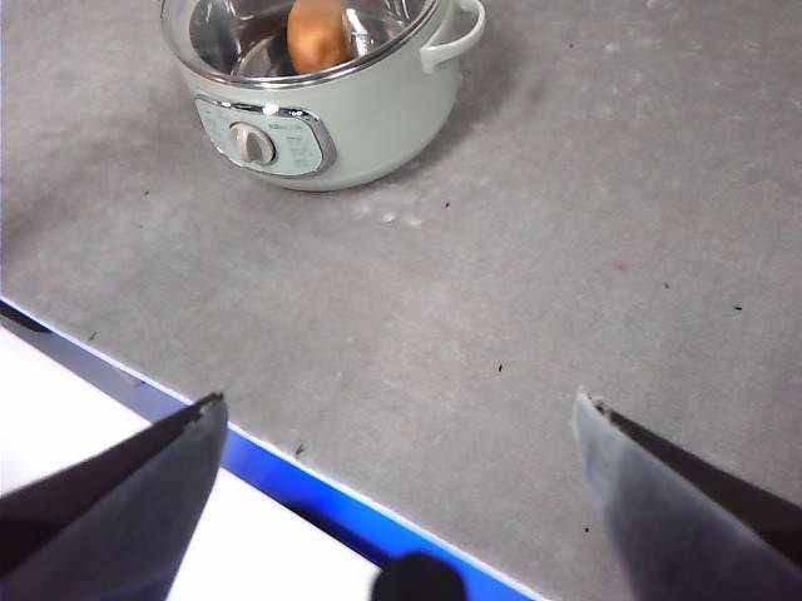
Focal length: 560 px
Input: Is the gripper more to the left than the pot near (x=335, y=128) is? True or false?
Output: false
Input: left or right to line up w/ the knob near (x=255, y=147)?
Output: left
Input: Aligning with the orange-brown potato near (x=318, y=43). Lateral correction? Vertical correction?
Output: left 7.9 cm; up 10.1 cm
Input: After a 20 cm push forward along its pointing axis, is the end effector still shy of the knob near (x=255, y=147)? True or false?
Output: true
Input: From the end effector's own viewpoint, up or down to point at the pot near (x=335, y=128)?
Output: up
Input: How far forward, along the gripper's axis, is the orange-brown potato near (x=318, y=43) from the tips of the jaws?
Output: 42.4 cm
